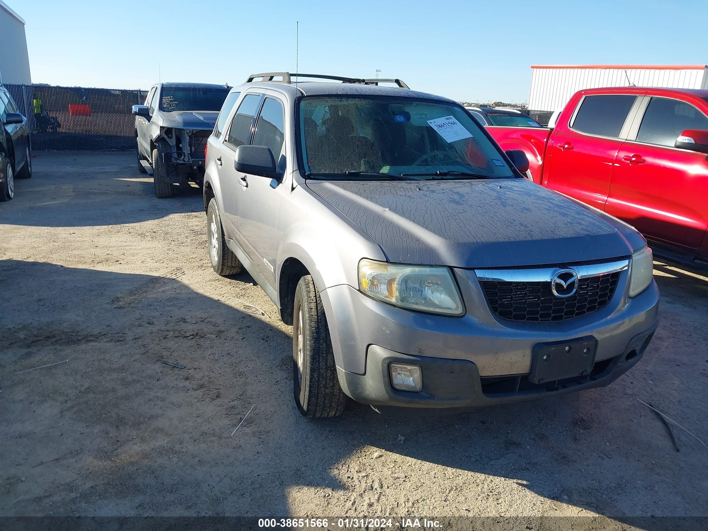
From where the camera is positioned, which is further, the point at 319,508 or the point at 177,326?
the point at 177,326

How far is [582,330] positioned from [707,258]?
3.24 m

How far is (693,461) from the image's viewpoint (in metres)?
2.87

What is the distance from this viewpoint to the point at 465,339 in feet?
7.89

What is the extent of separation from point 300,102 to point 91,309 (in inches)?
95.0

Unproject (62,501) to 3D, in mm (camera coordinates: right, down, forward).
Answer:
(-1261, 1021, 2486)

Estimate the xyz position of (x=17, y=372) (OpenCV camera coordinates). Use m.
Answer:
(-2.09, 0.67, 3.56)

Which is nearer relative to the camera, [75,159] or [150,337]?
[150,337]

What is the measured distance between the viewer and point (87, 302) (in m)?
4.75

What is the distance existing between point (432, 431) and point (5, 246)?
5.60 m

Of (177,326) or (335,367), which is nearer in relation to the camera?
(335,367)

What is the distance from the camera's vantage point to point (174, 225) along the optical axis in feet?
25.6

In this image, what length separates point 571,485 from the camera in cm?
268

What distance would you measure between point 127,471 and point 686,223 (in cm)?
493

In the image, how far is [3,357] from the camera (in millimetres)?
3760

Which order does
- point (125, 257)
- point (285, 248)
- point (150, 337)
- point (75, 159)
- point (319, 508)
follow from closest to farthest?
1. point (319, 508)
2. point (285, 248)
3. point (150, 337)
4. point (125, 257)
5. point (75, 159)

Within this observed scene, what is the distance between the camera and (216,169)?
5055 mm

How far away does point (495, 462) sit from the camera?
9.36 feet

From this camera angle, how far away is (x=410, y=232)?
2.62 metres

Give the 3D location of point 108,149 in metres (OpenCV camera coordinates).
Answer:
(-7.78, -3.68, 18.16)

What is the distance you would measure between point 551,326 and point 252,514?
153cm

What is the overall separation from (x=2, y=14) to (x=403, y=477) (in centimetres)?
2746

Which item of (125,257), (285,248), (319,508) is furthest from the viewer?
(125,257)
